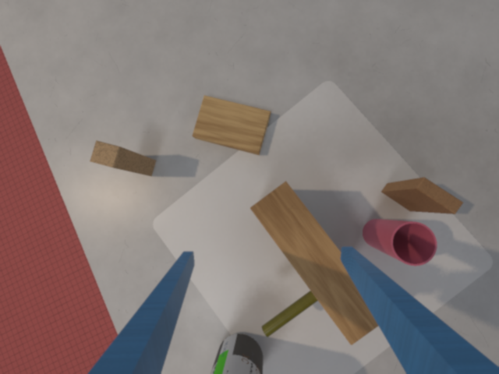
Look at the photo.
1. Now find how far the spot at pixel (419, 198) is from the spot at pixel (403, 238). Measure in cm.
5.0 cm
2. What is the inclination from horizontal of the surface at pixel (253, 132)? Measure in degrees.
0 deg
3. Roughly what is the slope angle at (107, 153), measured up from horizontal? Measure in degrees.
0 deg
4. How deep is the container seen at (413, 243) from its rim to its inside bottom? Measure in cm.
6.4 cm
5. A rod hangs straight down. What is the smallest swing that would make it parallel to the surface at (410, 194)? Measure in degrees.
0 deg
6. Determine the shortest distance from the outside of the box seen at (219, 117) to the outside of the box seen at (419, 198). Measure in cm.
14.9 cm
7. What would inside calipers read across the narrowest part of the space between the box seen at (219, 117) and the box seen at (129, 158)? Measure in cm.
5.7 cm
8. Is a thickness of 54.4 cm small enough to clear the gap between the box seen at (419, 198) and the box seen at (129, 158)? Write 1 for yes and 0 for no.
0
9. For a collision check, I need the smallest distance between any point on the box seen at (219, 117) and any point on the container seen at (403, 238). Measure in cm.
14.9 cm
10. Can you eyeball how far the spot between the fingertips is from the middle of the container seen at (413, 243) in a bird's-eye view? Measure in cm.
12.7 cm
